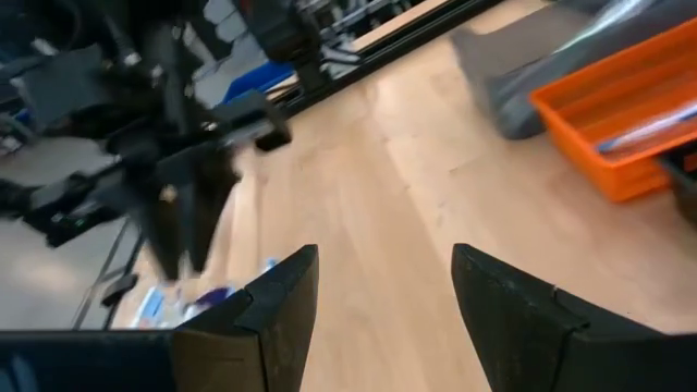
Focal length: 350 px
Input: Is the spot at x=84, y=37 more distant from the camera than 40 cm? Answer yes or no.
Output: No.
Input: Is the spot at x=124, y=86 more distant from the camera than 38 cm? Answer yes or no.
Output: No.
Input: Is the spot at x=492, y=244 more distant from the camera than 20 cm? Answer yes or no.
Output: Yes.
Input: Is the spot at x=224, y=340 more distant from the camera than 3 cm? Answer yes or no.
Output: Yes.
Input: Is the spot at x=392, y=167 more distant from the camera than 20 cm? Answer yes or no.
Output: Yes.
